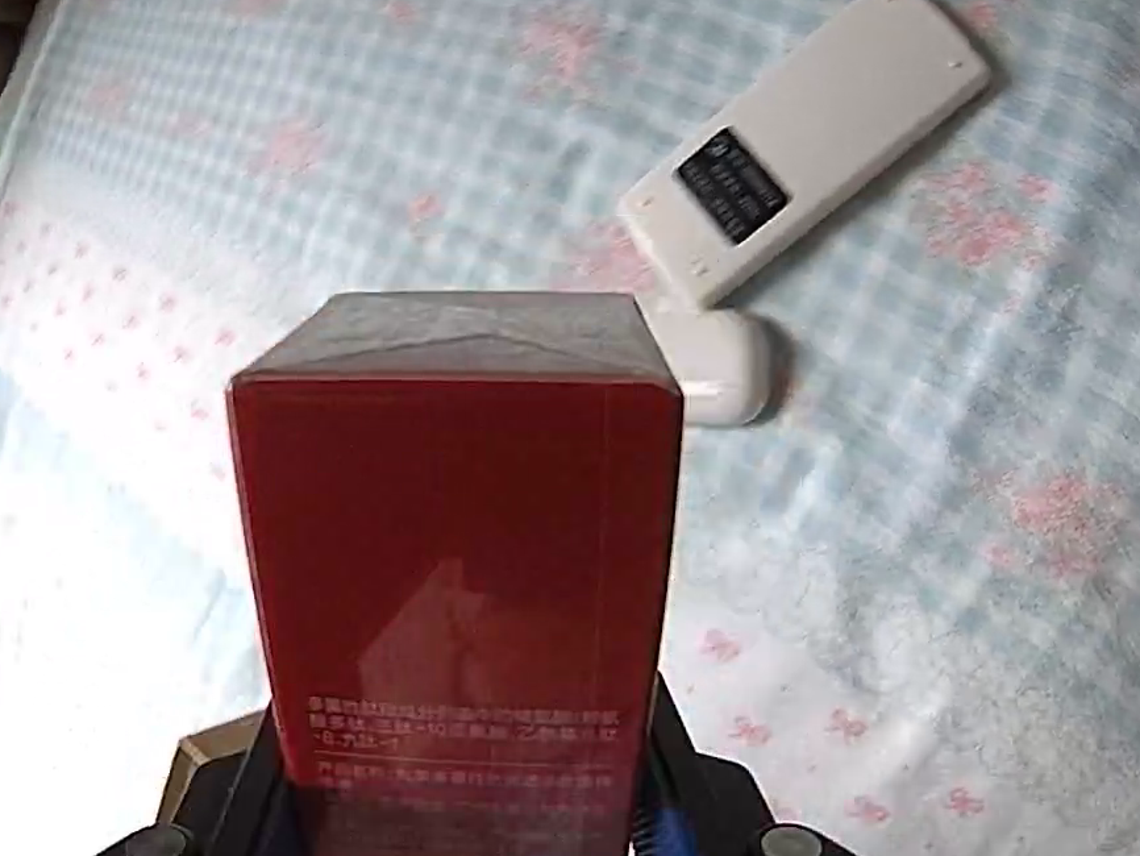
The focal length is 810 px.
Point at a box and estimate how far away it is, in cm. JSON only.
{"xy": [453, 470], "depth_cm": 7.5}
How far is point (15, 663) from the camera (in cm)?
59.0
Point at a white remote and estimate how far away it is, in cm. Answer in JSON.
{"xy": [885, 71], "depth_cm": 24.7}
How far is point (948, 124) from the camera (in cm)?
24.4
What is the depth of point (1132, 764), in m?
0.217
